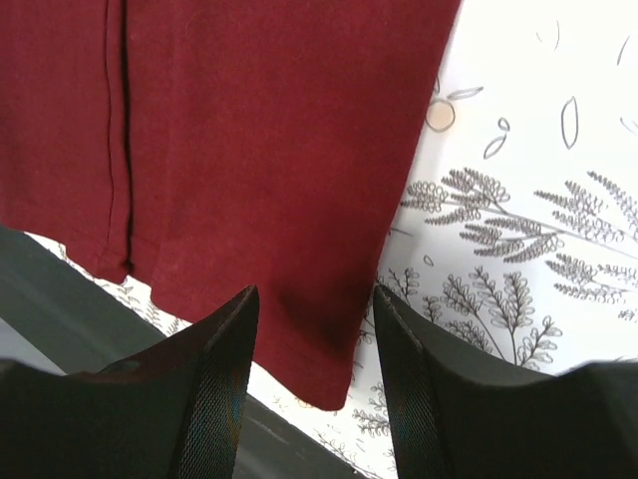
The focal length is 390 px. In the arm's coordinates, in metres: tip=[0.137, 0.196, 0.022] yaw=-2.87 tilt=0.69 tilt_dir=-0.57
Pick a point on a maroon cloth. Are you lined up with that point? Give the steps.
Maroon cloth: pixel (277, 110)
Where the gripper would land if lowered vertically: (321, 289)
Offset right in the picture: about -0.020 m
Offset up in the picture: about 0.066 m
Picture right, in the arm's axes = (cos(yaw), sin(yaw)) = (cos(-2.87), sin(-2.87)) = (-0.963, -0.268)
Picture up, in the arm's axes = (-sin(yaw), cos(yaw)) = (0.268, -0.963)
Move = offset right * picture right + offset up * picture up = -0.020 * (-0.963, -0.268) + 0.066 * (0.268, -0.963) = (0.037, -0.058) m
Target = tip + move = (0.137, 0.196) + (0.037, -0.058) = (0.174, 0.138) m
Distance to move = sqrt(0.037^2 + (-0.058)^2) = 0.069 m
Lined up (within 0.02 m)? 0.069 >= 0.02, so no
